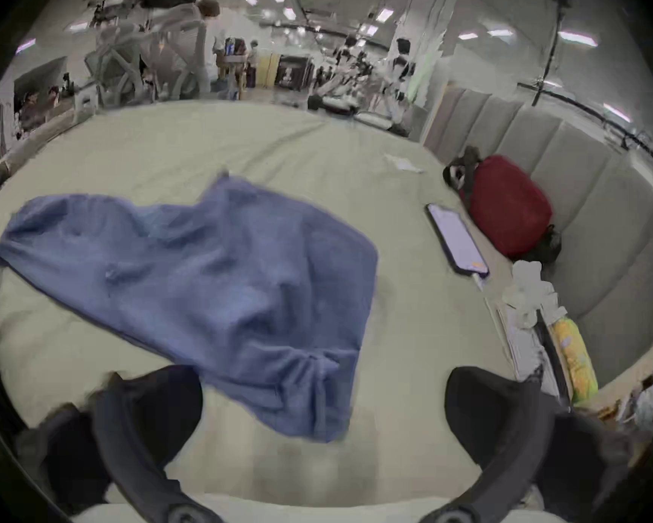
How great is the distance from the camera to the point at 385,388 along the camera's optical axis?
5.59 inches

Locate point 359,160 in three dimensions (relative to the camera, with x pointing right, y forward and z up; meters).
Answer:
(0.075, 0.450, 0.228)

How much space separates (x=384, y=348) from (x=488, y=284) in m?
0.220

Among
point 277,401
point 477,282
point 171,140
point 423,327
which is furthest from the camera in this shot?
point 171,140

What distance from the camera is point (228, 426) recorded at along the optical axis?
101mm

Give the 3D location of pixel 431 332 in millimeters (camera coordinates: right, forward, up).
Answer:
(102, 186, -69)

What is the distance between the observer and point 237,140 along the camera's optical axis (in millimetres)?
390

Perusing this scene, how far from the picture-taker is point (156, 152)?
0.989 feet

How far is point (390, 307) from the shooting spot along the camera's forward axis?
197 mm

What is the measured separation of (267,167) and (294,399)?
332 mm

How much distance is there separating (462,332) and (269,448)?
0.209 meters

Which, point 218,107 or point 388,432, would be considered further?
point 218,107

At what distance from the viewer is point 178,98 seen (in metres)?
0.820

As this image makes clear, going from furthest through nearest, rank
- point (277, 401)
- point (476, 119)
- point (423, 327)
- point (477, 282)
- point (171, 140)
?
point (476, 119) > point (171, 140) > point (477, 282) > point (423, 327) > point (277, 401)

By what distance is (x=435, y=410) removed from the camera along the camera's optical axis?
0.133 metres

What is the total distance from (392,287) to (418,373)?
0.298 ft

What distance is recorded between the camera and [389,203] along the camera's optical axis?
339 mm

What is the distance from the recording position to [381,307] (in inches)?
7.65

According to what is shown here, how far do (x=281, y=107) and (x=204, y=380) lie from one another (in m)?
0.999

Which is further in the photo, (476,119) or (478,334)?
(476,119)

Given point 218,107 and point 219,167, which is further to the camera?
point 218,107

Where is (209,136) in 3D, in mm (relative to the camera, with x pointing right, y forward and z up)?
(-263, 386, 282)

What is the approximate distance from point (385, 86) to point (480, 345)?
2.974 meters
